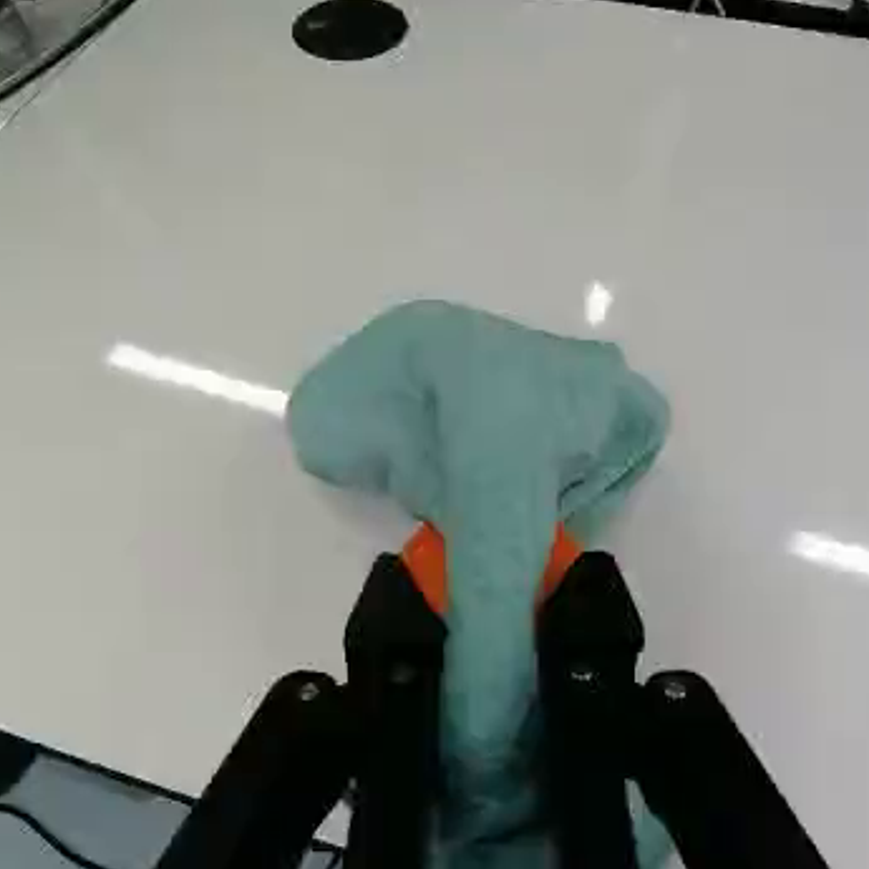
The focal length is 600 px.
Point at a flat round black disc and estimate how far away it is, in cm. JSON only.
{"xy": [351, 28], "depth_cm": 46.6}
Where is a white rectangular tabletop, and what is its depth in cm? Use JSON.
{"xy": [842, 361], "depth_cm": 31.6}
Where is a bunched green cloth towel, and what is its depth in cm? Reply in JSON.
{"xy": [469, 411], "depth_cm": 15.1}
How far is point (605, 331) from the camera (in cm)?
32.5
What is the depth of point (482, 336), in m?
0.166
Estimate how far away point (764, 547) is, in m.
0.267
